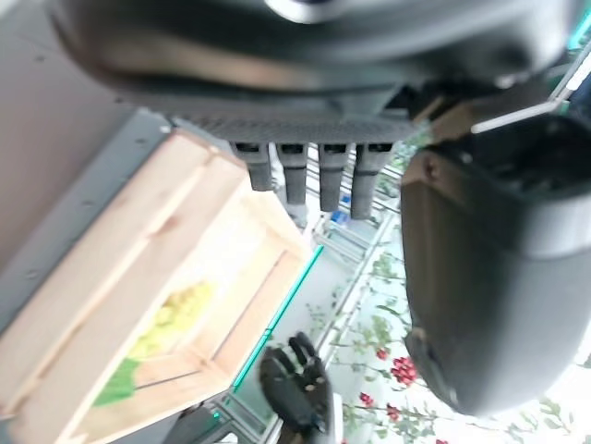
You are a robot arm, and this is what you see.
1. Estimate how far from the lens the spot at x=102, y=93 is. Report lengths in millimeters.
336
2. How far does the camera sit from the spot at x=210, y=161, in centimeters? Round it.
34
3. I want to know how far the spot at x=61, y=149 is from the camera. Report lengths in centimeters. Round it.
32
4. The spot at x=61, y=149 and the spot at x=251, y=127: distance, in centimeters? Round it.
36
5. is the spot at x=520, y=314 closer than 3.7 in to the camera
Yes
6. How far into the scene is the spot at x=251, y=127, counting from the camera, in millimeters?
72
